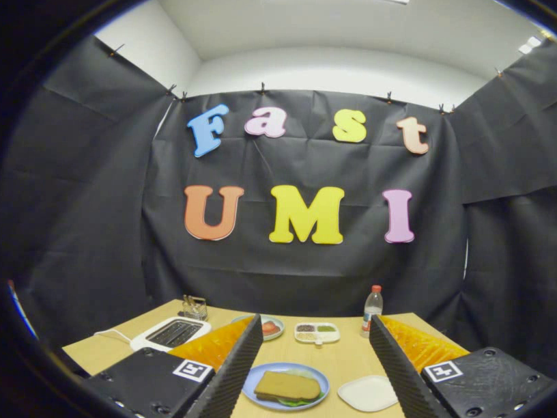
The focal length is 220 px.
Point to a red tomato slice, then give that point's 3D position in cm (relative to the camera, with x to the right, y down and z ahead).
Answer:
[269, 327], at (-5.3, 48.3, 68.6)

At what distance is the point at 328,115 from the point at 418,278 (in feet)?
3.794

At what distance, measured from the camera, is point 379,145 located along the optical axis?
1.078 metres

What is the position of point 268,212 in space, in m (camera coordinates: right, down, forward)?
(-0.050, 0.017, 1.082)

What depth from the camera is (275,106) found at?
1.204 m

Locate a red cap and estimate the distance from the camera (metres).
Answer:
(376, 289), 0.620 metres

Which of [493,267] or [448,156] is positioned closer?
[493,267]

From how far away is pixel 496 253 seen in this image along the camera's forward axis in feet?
2.015

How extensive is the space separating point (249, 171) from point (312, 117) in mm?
500

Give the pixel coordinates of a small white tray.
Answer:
(368,393)

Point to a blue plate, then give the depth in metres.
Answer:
(254,376), 0.371 metres

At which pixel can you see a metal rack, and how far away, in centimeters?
(194, 307), 69.3 centimeters

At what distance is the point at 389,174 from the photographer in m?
1.040

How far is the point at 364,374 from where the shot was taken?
1.244 feet

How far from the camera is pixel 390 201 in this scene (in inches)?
39.61

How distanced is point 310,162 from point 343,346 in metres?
0.964

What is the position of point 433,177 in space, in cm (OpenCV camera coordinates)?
(82.8, -21.5, 97.7)

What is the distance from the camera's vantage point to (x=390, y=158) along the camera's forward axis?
1050 millimetres

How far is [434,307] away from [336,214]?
0.807 meters

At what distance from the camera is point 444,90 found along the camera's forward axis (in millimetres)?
1085

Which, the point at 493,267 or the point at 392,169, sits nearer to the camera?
the point at 493,267

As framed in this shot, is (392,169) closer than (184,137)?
Yes

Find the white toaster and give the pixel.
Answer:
(171, 332)
